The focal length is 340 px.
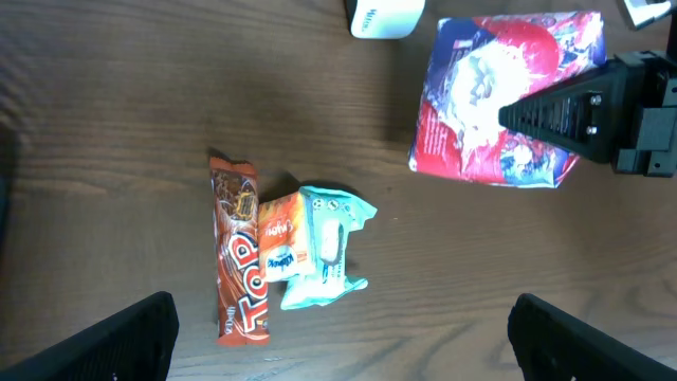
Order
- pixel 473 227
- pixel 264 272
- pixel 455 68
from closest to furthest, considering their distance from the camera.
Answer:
pixel 455 68, pixel 264 272, pixel 473 227

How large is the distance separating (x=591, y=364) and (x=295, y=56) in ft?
1.364

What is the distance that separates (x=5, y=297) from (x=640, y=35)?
97.6cm

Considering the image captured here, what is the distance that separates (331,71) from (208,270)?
270 millimetres

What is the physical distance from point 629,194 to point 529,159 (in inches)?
14.66

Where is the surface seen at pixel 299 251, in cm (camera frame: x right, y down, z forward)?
(-3.6, 5.3, 30.1)

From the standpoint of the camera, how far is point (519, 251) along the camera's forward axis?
434 millimetres

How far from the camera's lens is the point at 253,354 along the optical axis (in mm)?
324

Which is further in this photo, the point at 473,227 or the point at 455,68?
the point at 473,227

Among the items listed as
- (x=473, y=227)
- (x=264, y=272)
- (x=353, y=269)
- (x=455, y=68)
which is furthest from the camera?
(x=473, y=227)

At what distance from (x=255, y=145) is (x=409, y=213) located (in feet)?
0.632

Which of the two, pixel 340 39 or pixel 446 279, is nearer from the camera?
pixel 446 279

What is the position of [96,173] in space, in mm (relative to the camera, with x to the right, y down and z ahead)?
(-235, -17, 326)

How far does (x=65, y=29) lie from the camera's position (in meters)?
0.350

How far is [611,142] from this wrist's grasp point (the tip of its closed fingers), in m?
0.231

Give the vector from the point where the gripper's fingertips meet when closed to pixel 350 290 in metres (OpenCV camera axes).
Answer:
(0.010, 0.061, 0.233)

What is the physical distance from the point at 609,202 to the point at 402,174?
0.333m

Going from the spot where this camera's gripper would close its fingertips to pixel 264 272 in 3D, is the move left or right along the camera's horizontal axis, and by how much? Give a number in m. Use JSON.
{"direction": "left", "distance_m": 0.069}

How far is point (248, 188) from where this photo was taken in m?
0.340

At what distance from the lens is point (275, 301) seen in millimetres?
341

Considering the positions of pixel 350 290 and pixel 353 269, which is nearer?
pixel 350 290

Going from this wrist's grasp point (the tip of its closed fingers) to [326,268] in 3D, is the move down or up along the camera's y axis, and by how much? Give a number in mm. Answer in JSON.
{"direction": "down", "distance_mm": 37}

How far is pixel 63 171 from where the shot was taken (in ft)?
1.045

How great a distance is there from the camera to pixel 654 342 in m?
0.456

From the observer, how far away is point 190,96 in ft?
1.209

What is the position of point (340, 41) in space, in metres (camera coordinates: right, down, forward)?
(-0.002, -0.192, 0.440)

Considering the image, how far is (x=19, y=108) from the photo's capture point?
1.055 feet
